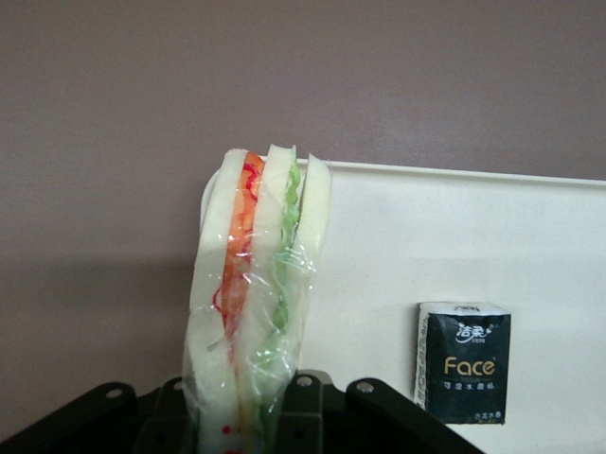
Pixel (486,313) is 16 mm above the table.
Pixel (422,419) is 168 mm above the table.
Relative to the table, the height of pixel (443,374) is 16 mm.
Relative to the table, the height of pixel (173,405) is 158 mm.
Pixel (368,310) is 0 mm above the table.
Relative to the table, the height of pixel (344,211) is 0 mm.
